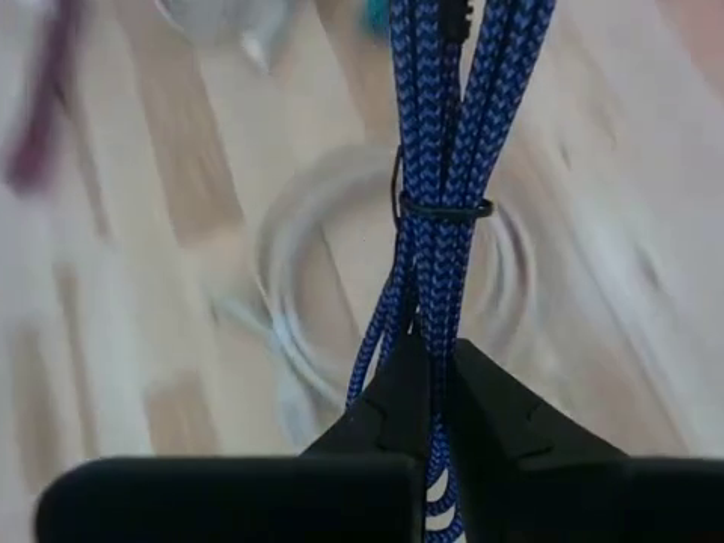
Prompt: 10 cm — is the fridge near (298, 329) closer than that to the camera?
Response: I can't answer that: there isn't a fridge in the photo.

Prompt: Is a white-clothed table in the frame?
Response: no

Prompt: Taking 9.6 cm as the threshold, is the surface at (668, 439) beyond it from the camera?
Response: yes

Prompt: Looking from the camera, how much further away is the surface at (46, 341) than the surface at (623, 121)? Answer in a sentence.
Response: The range offset of the surface at (46, 341) beyond the surface at (623, 121) is 6.4 cm.

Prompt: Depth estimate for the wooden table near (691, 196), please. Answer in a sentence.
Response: Looking through the camera, the wooden table near (691, 196) is about 23.6 cm away.

